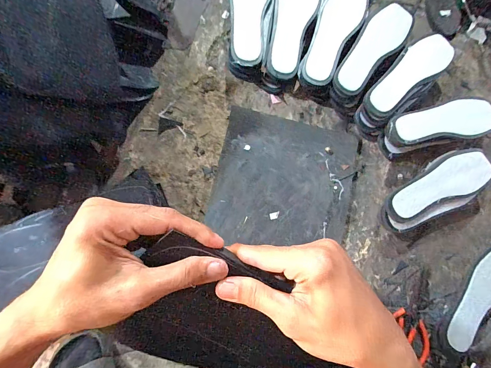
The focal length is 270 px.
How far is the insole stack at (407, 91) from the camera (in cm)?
62.1
